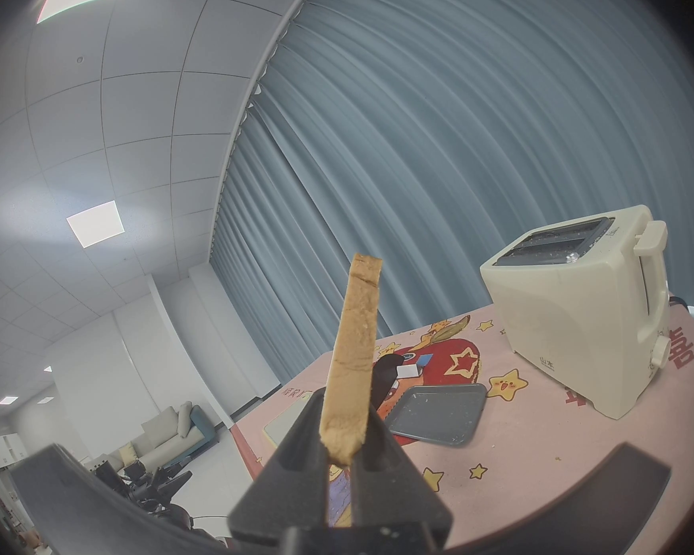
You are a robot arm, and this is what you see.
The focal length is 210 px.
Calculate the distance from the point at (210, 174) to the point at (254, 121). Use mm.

I'd say 912 mm.

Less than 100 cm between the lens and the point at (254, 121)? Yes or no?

no

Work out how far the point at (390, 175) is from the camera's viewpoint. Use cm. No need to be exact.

102 cm or so.

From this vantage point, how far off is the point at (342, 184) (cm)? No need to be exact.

Around 121 cm.

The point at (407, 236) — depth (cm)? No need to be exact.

Around 108 cm.

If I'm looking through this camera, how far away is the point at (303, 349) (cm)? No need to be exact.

Maybe 230 cm.

